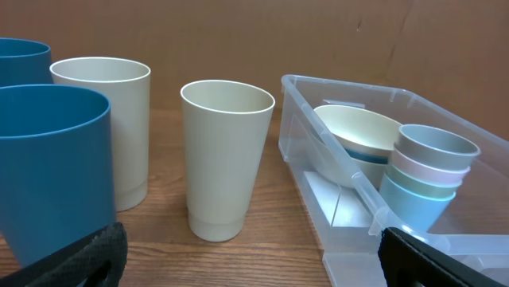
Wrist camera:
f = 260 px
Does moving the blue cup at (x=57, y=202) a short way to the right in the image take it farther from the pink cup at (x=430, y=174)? no
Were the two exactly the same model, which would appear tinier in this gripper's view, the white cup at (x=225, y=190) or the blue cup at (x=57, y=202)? the white cup
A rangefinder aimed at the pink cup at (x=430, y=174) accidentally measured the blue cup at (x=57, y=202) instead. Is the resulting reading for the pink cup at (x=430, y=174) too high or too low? too low
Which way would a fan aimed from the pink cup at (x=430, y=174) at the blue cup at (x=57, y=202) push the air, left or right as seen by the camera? left
